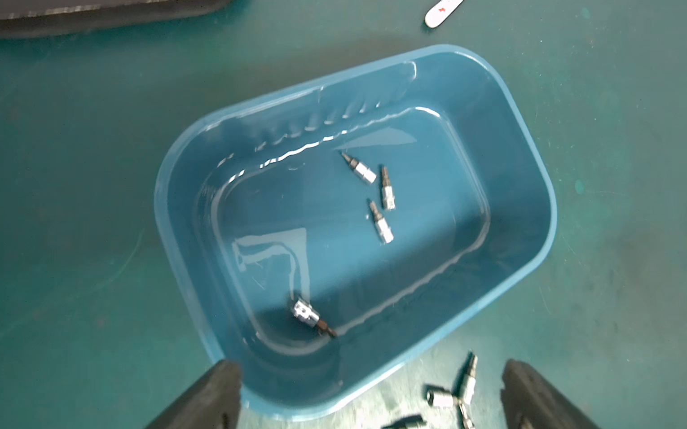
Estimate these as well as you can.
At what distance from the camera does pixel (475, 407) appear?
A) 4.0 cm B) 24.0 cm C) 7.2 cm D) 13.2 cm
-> B
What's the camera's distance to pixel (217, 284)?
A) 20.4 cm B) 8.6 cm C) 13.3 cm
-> A
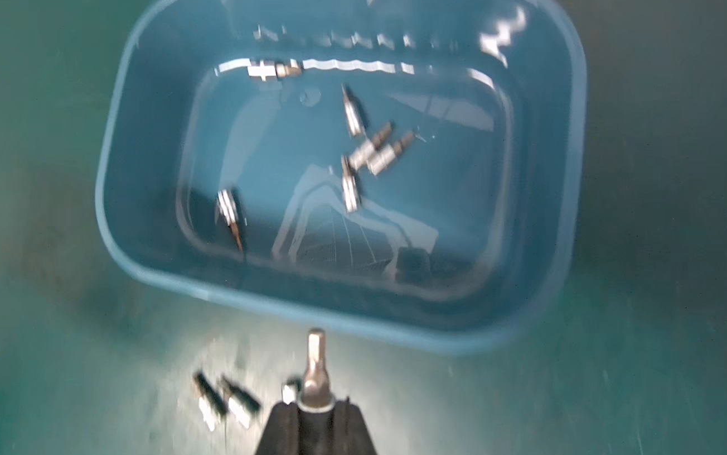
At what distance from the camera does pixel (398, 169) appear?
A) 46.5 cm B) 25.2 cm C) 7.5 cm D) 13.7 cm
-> B
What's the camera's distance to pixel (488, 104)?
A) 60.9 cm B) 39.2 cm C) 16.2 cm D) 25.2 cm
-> D
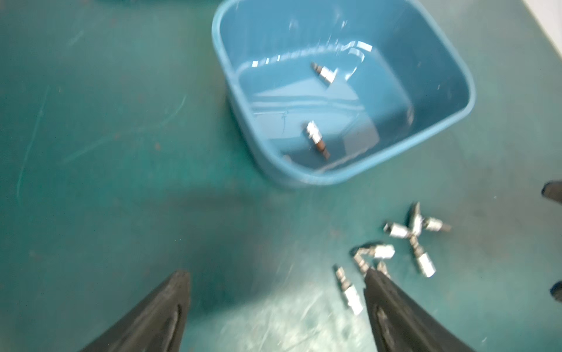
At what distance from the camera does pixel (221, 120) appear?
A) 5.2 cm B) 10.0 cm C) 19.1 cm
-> C
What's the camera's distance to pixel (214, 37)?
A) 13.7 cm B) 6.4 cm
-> A
